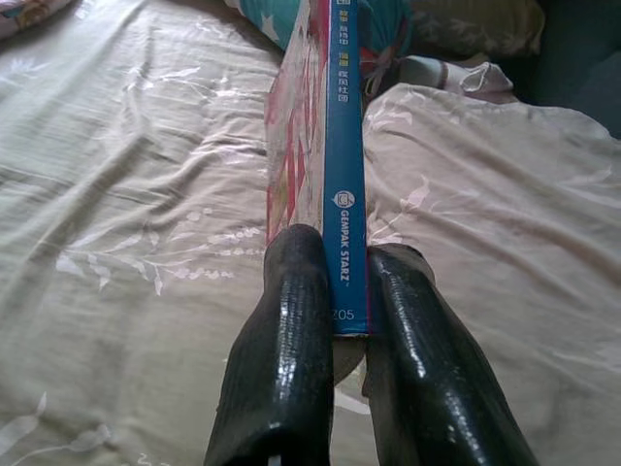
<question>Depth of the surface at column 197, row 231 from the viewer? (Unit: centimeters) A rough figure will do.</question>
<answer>Depth: 48 centimeters.</answer>
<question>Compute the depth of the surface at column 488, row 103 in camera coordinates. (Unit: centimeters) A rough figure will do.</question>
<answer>The camera is 58 centimeters from the surface at column 488, row 103.</answer>
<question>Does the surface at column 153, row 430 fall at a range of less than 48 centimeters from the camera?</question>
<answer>yep</answer>
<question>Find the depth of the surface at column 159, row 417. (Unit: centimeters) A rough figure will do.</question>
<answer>Approximately 33 centimeters.</answer>
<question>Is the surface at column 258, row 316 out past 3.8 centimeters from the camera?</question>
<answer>yep</answer>
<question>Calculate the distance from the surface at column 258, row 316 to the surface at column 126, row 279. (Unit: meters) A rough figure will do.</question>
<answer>Best guess: 0.40 meters.</answer>
